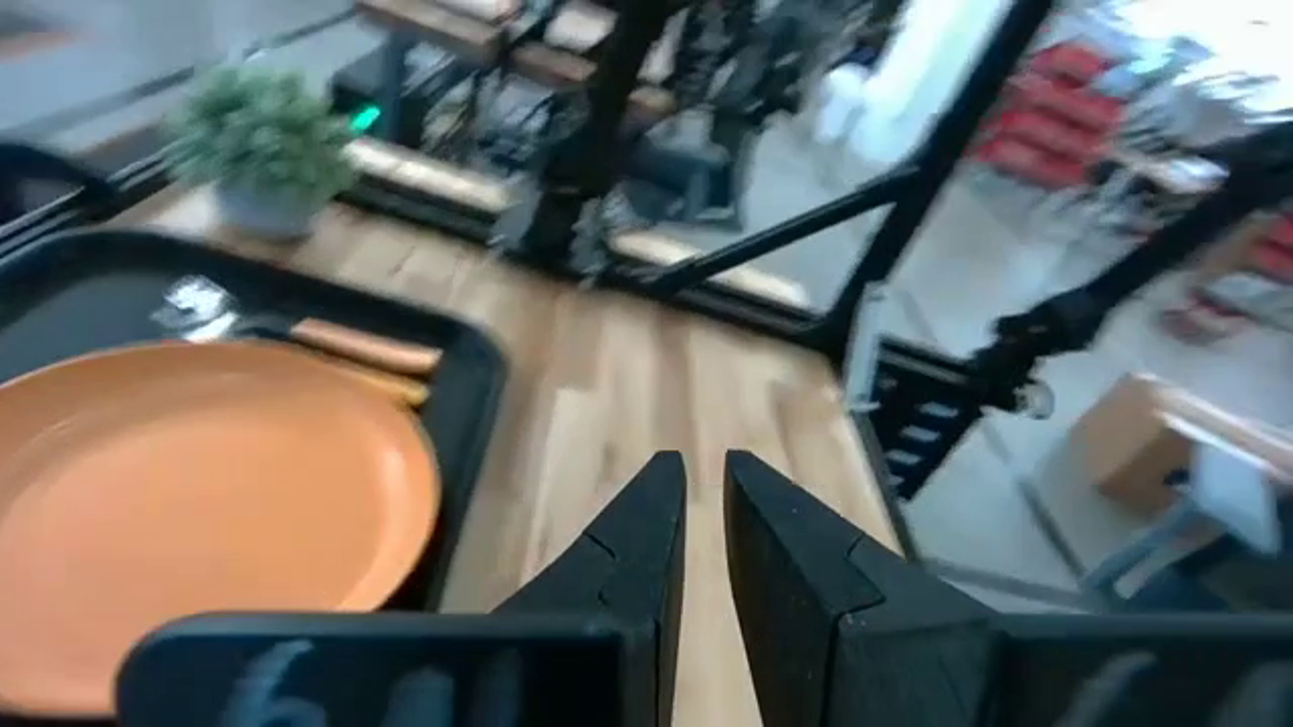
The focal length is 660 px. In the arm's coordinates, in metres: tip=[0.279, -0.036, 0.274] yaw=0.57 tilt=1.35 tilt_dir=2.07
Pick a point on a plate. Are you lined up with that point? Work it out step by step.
Plate: at (223, 481)
Going straight down, the gripper lands: below the image
Gap right in the image ≈ -0.192 m
Gap up in the image ≈ 0.208 m
Image right, in the arm's axes = (cos(yaw), sin(yaw)) = (cos(0.57), sin(0.57)) = (0.842, 0.540)
Image up, in the arm's axes = (-sin(yaw), cos(yaw)) = (-0.540, 0.842)
Move = gap right × image right + gap up × image up = -0.192 × (0.842, 0.540) + 0.208 × (-0.540, 0.842) = (-0.274, 0.071) m
Target = tip + move = (0.279, -0.036) + (-0.274, 0.071) = (0.005, 0.035) m
Distance to move = √((-0.274)² + 0.071²) = 0.283 m
Lined up (within 0.02 m)? 0.283 ≥ 0.02, so no
